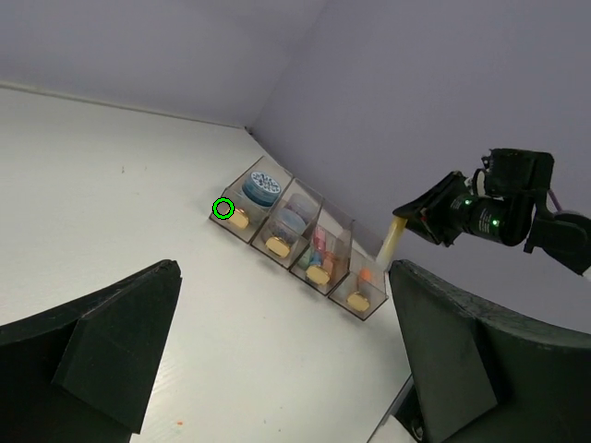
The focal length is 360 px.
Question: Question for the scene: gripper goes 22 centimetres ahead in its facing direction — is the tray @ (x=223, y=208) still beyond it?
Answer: yes

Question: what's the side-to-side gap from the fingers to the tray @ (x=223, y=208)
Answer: Roughly 11.2 centimetres to the left for the tray @ (x=223, y=208).

